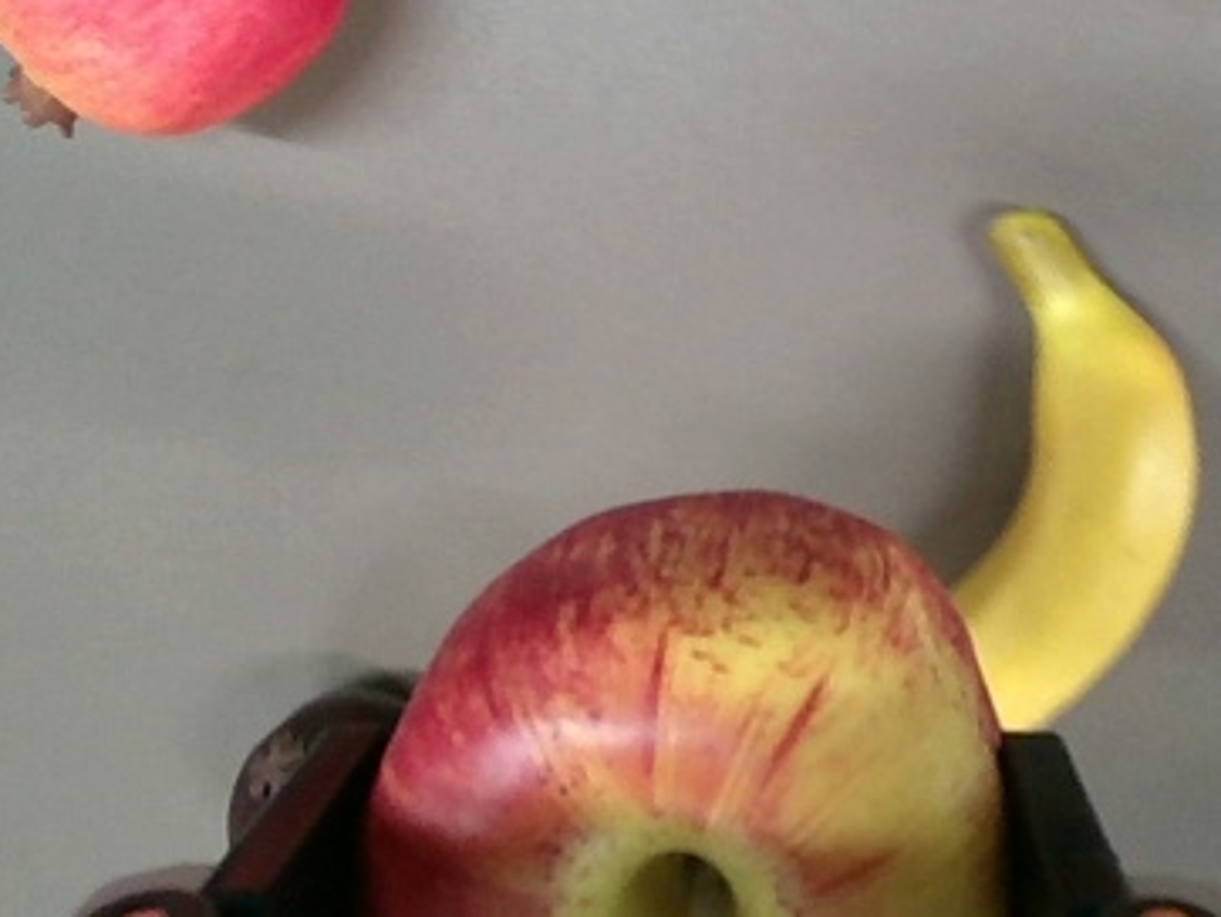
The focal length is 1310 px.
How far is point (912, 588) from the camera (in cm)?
14.4
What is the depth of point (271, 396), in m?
0.360
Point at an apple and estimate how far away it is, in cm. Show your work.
Position in the image: (683, 820)
Edges: (369, 807), (1000, 807)
Size in the image = 1000 - 369 = 631 px
Physical size: about 6.4 cm
Distance = focal length * physical size / size in the image = 1310 * 6.4 / 631 = 13.3 cm
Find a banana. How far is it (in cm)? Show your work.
Position in the image: (1067, 584)
Edges: (1059, 713), (1100, 277)
Size in the image = sqrt((1100 - 1059)^2 + (713 - 277)^2) = 438 px
Physical size: about 10.8 cm
Distance = focal length * physical size / size in the image = 1310 * 10.8 / 438 = 32.3 cm
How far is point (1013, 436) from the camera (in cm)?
34.4
